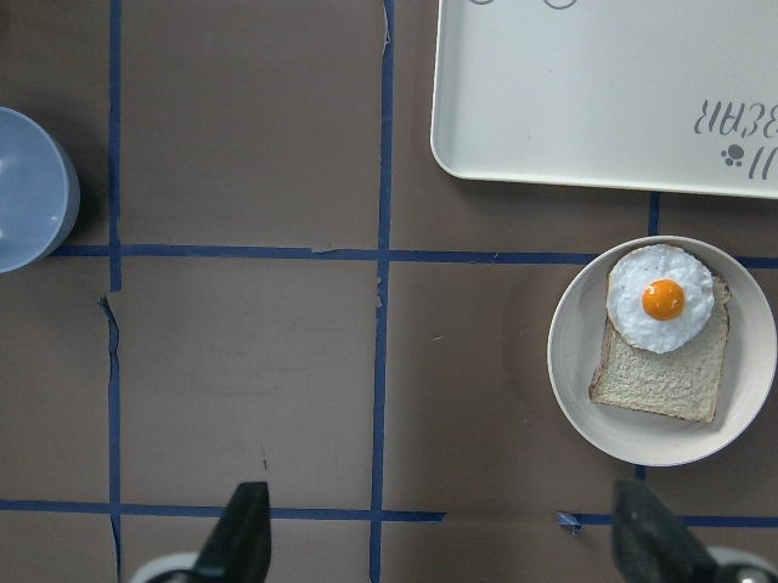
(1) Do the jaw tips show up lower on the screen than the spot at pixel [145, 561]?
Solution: no
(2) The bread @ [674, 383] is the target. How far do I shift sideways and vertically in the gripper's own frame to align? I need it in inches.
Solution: 9.2 inches right, 2.2 inches down
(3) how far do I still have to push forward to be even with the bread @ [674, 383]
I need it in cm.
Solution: 32.9 centimetres
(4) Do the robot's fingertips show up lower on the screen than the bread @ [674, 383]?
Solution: yes
